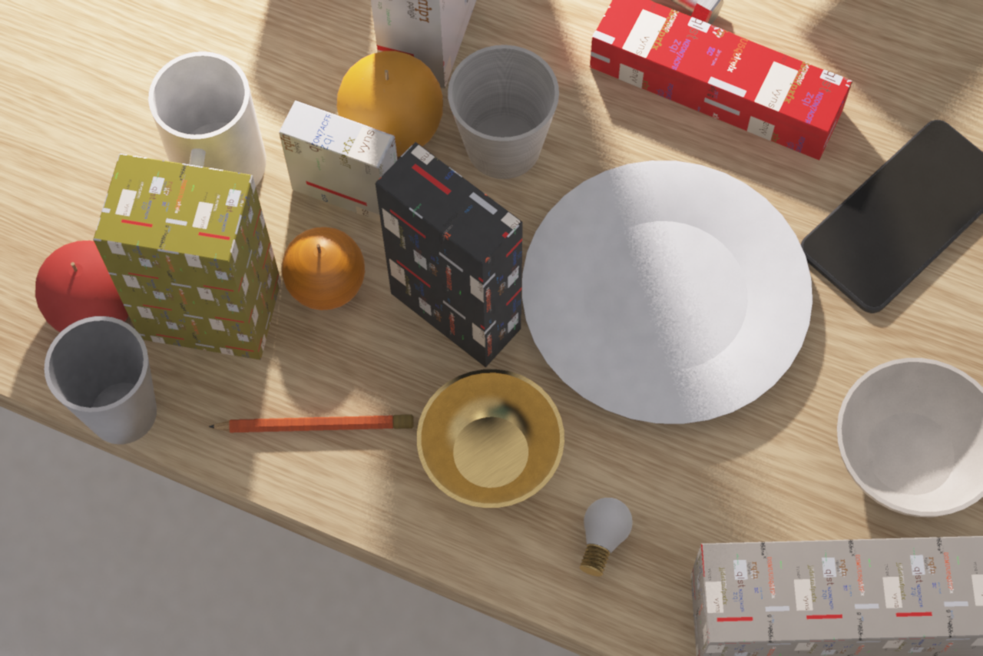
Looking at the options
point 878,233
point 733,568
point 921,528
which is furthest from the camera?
point 878,233

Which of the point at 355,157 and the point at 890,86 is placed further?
the point at 890,86

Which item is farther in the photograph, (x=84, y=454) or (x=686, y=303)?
(x=84, y=454)

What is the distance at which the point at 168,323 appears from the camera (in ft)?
4.160

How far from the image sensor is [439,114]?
4.375 feet

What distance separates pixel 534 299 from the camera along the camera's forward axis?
1303 mm

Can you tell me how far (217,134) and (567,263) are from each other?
267mm

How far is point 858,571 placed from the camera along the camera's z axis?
115.8 cm

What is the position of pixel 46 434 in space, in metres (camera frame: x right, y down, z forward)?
(-0.503, 0.120, 2.048)

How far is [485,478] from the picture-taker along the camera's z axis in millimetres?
1260

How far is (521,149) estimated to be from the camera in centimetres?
130.5

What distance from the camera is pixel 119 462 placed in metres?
2.034

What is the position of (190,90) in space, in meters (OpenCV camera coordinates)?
(-0.220, -0.174, 1.326)

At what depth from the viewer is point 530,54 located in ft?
4.298

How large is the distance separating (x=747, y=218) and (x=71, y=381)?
0.498m

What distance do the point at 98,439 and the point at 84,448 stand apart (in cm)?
78.3

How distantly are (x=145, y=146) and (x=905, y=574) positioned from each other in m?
0.641

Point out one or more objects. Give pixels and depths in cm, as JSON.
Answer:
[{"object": "mug", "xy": [206, 108], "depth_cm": 135.5}, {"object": "plate", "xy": [666, 292], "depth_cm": 131.6}]
